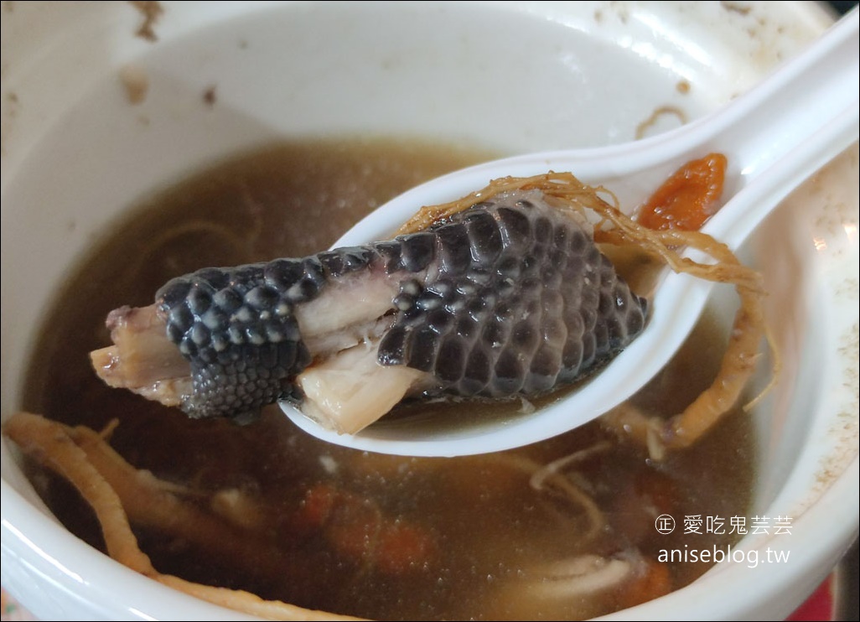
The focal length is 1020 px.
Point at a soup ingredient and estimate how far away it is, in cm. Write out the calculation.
Position in the image: (385, 319)
Edge pixels: (96, 362), (625, 285)
Size in pixels = √((625 - 96)² + (362 - 285)²) = 535 px
Physical size ≈ 6.4 cm
Distance = focal length · physical size / size in pixels = 1020 · 6.4 / 535 = 12.2 cm
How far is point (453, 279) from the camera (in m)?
0.123
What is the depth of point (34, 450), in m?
0.139
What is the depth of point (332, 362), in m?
0.123
